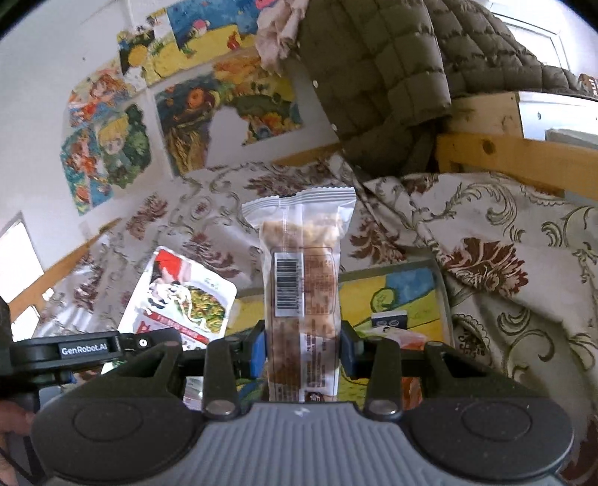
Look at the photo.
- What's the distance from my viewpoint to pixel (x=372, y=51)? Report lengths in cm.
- 46.7 cm.
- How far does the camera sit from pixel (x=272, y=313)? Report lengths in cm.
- Somewhere near 11.8 cm.
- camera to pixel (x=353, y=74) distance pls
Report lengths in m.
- The depth is 0.550 m.
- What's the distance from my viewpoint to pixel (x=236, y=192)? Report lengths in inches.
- 25.4 in from the camera.
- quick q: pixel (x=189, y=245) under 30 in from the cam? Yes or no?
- Yes.
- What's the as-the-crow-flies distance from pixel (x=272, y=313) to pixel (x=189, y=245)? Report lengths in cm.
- Somewhere around 51.0 cm.
